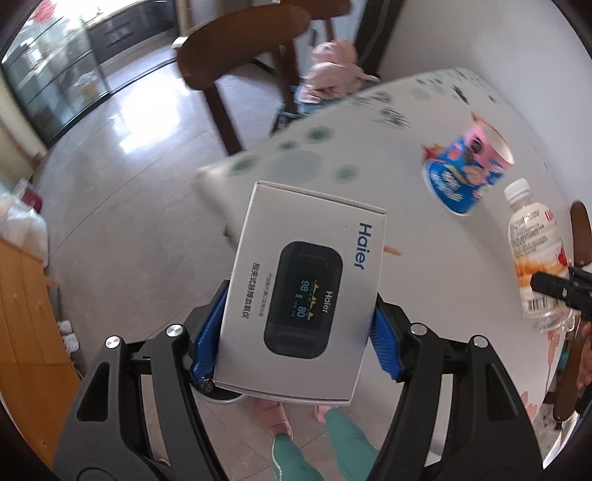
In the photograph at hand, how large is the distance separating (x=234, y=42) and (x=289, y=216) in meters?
0.464

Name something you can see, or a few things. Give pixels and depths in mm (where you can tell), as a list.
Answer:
- bottle [537, 252]
- wooden cabinet [26, 315]
- white patterned tablecloth [426, 259]: 227 mm
- white Haier oximeter box [303, 289]: 86 mm

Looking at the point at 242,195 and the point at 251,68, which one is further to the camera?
the point at 251,68

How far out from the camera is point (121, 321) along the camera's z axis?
72.1 centimetres

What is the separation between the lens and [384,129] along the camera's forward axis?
29.7cm

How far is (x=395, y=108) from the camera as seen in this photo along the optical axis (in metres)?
0.327

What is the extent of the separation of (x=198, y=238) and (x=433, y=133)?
2.957ft

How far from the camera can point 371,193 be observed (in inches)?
9.79

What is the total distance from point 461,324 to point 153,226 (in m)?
1.111

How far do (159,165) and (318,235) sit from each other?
4.090 feet

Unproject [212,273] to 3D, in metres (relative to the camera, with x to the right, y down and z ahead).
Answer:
(-0.342, 0.157, 0.861)

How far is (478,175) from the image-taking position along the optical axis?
0.200 metres

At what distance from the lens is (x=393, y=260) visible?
0.728 feet

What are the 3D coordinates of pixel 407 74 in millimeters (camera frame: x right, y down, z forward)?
(651, -948, 992)

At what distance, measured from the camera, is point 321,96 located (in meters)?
0.726

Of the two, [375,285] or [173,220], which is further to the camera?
[173,220]

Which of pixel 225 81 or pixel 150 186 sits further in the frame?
pixel 225 81

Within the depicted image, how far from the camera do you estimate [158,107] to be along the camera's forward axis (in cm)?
119.9
